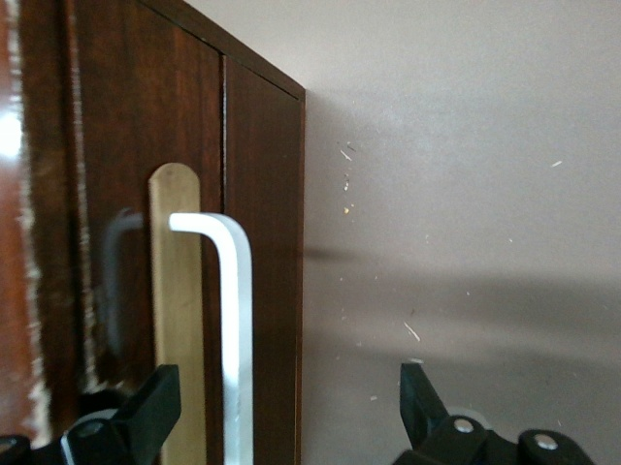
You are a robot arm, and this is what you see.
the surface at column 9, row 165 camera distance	10.4 cm
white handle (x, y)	column 237, row 329
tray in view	0
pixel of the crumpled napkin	no crumpled napkin visible
